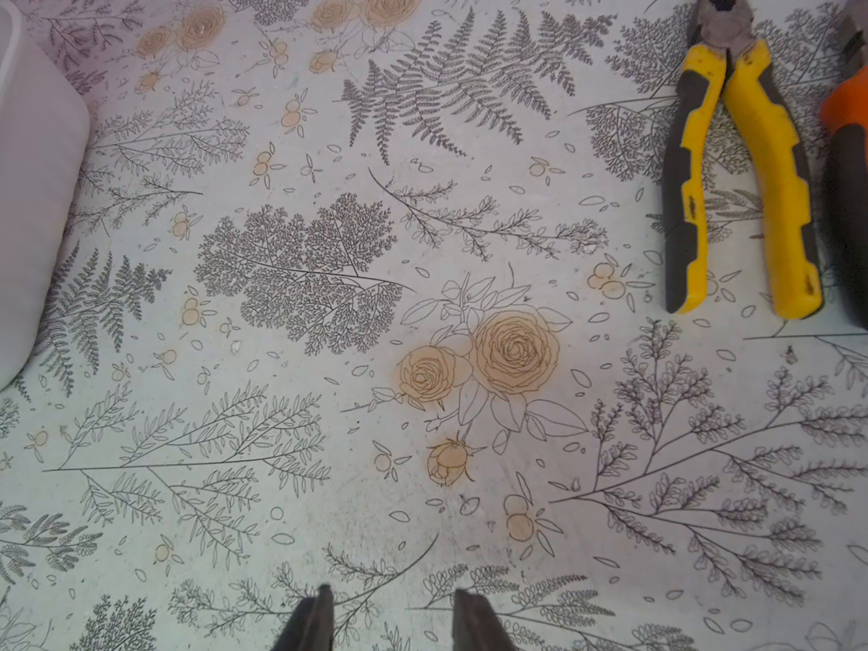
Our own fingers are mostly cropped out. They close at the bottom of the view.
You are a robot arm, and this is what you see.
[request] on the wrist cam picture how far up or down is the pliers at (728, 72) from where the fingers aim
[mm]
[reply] A correction of 114 mm up.
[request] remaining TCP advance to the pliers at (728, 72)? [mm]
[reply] Looks like 177 mm.
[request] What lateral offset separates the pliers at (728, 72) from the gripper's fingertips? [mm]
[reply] It's 156 mm to the right.
